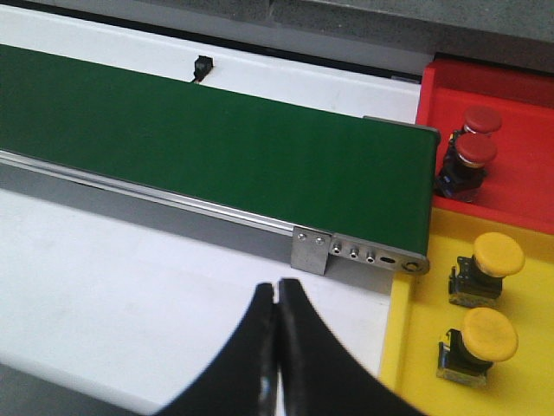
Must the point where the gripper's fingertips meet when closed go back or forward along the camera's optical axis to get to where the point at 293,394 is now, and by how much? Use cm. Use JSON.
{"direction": "back", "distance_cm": 4.6}

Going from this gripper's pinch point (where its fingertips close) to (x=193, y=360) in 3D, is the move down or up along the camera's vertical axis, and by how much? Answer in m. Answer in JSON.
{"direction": "down", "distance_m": 0.104}

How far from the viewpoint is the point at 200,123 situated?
1.427ft

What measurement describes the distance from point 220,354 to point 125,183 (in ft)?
1.108

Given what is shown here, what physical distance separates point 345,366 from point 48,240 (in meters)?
0.433

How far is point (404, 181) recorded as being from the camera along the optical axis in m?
0.391

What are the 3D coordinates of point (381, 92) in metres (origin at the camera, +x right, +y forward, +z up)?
(0.145, 0.580, 0.143)

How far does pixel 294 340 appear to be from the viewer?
0.083 metres

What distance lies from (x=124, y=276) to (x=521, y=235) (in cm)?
37.9

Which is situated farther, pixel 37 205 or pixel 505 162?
pixel 505 162

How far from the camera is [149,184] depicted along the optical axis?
1.264ft

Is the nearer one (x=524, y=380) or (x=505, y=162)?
(x=524, y=380)

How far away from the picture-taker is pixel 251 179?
1.280 ft

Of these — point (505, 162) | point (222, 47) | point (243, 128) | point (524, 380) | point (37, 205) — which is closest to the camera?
point (524, 380)

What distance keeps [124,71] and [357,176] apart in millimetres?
291

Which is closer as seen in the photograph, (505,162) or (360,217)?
(360,217)

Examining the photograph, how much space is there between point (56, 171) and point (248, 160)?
181mm

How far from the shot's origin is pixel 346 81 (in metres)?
0.595

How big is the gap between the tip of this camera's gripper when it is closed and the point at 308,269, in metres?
0.292

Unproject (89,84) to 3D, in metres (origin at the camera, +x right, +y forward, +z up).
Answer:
(-0.204, 0.474, 0.125)

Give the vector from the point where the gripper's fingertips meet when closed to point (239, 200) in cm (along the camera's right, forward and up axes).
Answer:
(-3.4, 25.9, 2.9)

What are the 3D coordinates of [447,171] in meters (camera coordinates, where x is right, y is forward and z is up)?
(0.177, 0.438, 0.027)

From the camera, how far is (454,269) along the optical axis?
38.7 cm

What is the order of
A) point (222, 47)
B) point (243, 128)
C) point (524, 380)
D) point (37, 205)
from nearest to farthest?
point (524, 380) < point (243, 128) < point (37, 205) < point (222, 47)

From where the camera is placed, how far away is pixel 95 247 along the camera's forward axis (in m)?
0.427

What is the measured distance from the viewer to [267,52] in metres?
0.635

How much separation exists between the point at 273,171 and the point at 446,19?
0.991 feet
